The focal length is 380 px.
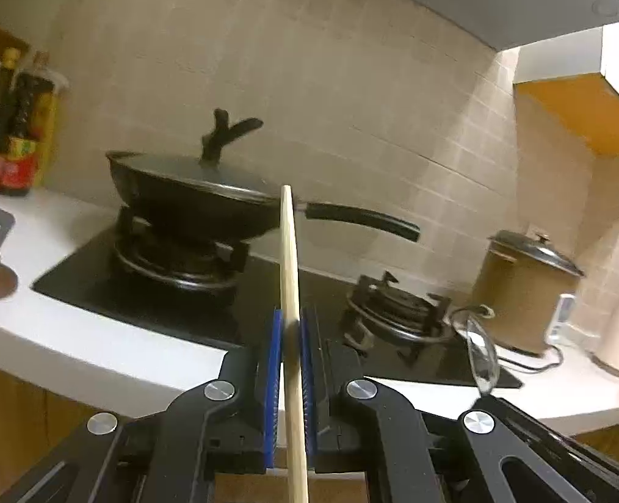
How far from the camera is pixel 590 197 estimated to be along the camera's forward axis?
1.093 meters

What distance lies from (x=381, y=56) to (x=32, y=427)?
99.4cm

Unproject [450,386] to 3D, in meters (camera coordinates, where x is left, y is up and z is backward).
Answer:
(-0.199, -0.192, -0.481)

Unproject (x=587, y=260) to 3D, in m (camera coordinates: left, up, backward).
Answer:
(-0.990, -0.053, -1.068)

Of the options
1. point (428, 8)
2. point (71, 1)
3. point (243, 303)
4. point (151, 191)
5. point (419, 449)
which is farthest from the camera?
point (428, 8)

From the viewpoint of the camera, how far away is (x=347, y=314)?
63.9 centimetres

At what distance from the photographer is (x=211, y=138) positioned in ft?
1.701

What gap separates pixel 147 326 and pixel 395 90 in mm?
796

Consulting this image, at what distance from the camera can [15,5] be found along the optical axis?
0.573m

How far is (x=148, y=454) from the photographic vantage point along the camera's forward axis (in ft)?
0.214

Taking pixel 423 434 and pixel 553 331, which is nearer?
pixel 423 434

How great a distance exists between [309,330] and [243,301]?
0.438 m

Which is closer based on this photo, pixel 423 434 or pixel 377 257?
pixel 423 434

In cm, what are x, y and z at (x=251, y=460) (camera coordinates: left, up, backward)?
(1.1, -4.3, -6.7)

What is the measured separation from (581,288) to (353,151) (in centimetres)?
95.9

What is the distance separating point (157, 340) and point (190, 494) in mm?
337

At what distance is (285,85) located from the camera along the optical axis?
809 mm

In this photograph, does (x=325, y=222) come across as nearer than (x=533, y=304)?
No

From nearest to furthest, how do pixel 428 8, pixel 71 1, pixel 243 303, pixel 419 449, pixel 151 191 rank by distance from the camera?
pixel 419 449 → pixel 151 191 → pixel 243 303 → pixel 71 1 → pixel 428 8

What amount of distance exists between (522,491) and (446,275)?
40.94 inches

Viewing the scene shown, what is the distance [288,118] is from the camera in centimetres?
83.1

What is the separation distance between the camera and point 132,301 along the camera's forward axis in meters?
0.407

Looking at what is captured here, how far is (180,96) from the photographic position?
2.503 feet
